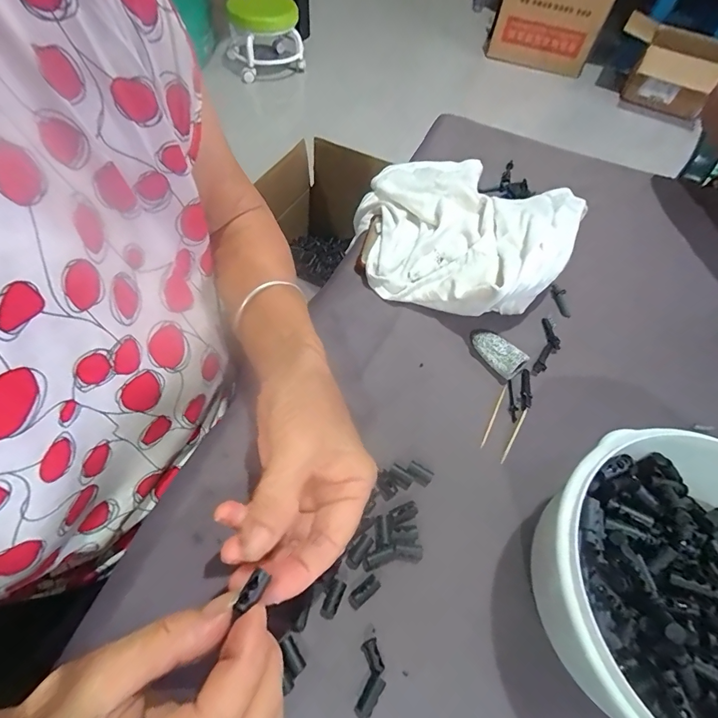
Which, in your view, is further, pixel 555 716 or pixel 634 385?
pixel 634 385

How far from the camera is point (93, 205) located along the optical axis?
7.76 inches

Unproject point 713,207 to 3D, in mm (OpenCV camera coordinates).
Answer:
(415, -178, 479)

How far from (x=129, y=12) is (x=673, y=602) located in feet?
1.334

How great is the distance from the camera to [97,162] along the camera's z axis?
0.193m

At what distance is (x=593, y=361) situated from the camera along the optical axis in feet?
1.182

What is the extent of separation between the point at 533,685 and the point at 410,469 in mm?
140

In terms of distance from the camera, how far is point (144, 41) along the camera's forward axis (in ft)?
0.649

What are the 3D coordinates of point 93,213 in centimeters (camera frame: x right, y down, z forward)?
(-12.7, -7.0, 19.6)

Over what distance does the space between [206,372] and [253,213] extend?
0.437ft

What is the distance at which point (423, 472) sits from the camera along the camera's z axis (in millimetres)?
293

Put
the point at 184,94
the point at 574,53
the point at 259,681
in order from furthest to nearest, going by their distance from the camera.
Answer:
the point at 574,53 → the point at 184,94 → the point at 259,681

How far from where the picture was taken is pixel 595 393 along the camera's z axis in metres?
0.343

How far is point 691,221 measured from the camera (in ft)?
1.565

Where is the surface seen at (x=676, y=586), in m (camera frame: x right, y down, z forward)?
(0.180, 0.129, 0.231)

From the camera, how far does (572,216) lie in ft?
1.301

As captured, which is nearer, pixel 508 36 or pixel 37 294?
pixel 37 294

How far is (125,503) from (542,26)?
2.150 m

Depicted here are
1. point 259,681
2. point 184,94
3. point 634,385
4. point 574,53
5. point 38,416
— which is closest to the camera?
point 259,681

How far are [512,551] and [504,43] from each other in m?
2.139

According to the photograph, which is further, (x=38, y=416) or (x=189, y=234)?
(x=189, y=234)

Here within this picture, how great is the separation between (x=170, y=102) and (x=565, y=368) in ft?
1.128

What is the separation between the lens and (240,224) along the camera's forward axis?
0.318m
